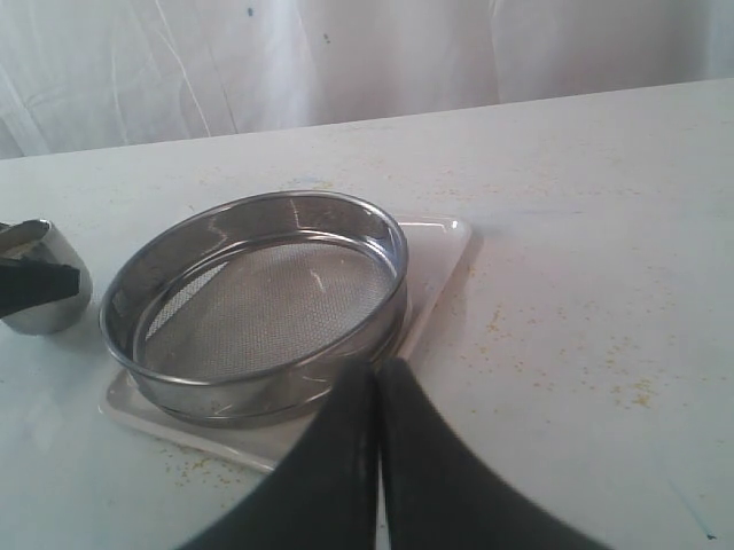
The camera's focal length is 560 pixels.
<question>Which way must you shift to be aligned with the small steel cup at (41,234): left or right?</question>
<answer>Hmm, left.</answer>
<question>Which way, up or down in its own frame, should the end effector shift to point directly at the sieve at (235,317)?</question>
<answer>Move the gripper down.</answer>
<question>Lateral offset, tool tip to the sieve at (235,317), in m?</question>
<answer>From here, 0.096 meters left.</answer>
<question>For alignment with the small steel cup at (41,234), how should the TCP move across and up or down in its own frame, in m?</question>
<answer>Go 0.244 meters left and 0.066 meters down.</answer>
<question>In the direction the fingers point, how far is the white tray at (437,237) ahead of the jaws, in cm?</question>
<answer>It's 34.1 centimeters.</answer>
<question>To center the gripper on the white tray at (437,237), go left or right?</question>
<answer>Right, I think.</answer>
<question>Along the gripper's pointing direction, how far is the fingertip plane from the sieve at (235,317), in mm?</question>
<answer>I'd say 280 millimeters.</answer>
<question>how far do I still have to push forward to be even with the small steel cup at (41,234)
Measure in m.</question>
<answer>Looks like 0.313 meters.</answer>
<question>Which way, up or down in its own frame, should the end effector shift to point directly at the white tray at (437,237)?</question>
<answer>It's down.</answer>
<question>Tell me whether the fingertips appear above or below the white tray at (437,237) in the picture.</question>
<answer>In the picture, the fingertips are below the white tray at (437,237).</answer>
